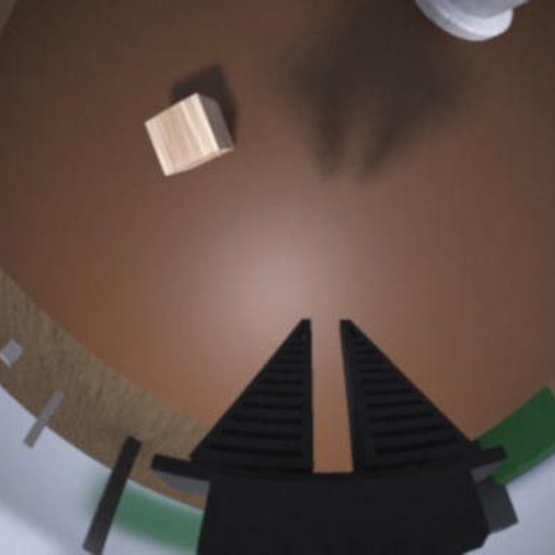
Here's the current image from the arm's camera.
Q: Give the horizontal offset in the image from the fingertips to the block located at x=190, y=133.
A: left 8.2 centimeters
Q: Give the horizontal offset in the image from the fingertips to the spot at x=201, y=411.
A: left 15.1 centimeters
Q: Give the horizontal offset in the image from the fingertips to the spot at x=109, y=97.
A: left 17.8 centimeters
